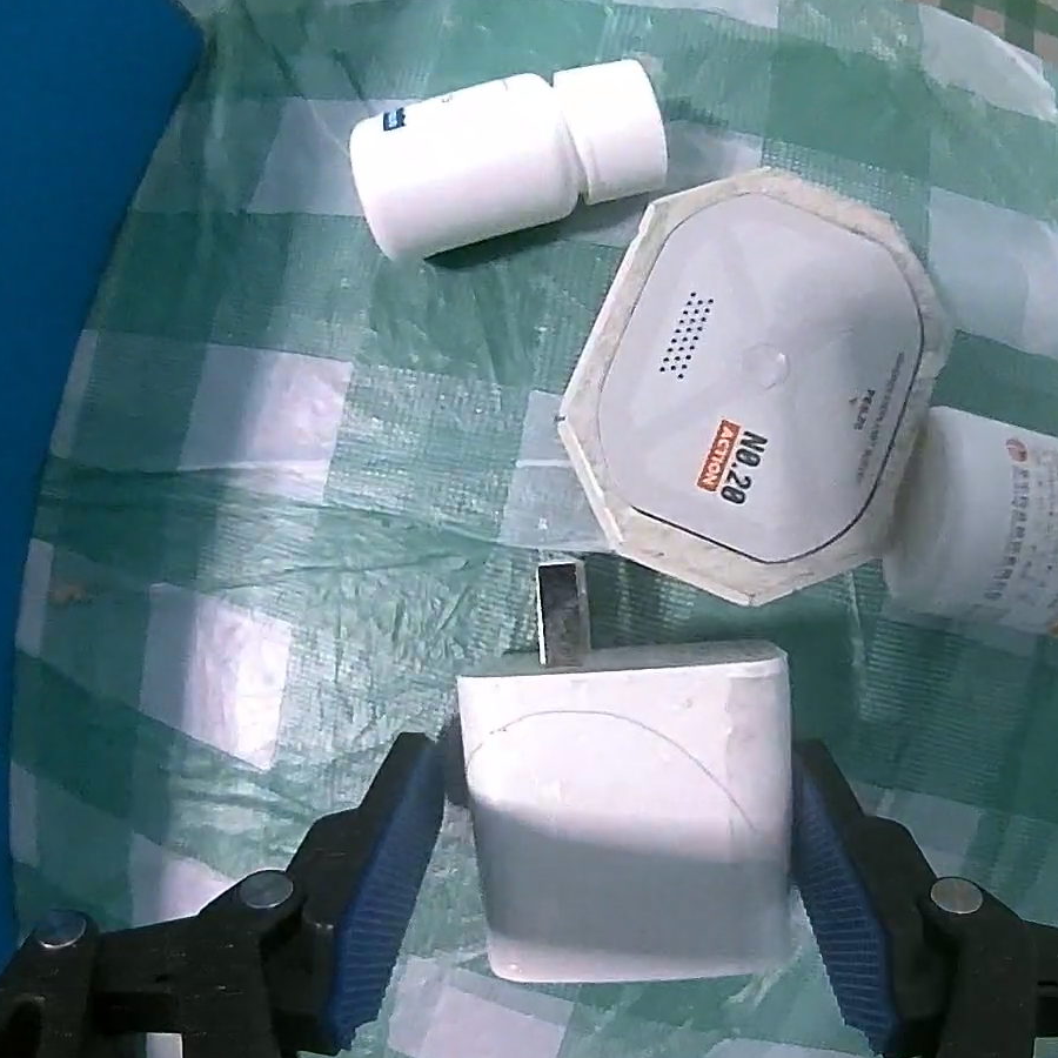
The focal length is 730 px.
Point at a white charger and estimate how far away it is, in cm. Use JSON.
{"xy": [629, 777], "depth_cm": 9.8}
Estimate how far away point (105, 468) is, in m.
0.129
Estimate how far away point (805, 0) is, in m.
0.116
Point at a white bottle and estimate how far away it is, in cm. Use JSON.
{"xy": [499, 156], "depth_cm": 9.9}
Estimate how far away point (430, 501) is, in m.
0.125
